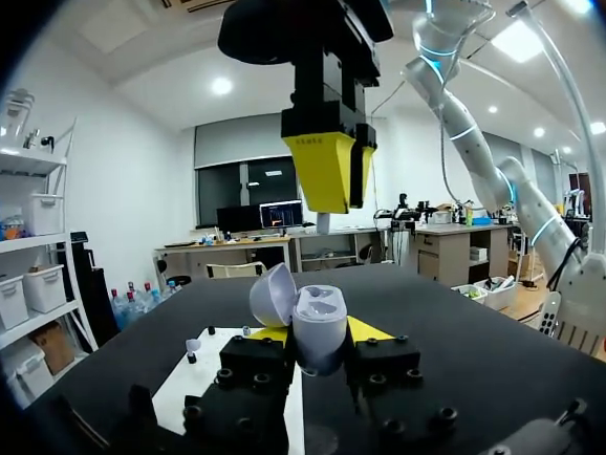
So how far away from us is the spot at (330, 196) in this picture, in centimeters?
9
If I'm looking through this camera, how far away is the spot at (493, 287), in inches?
47
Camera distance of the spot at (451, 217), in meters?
2.19
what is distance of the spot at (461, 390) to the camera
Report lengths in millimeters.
125
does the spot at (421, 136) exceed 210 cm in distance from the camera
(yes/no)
yes
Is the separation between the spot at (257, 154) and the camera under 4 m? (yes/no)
yes
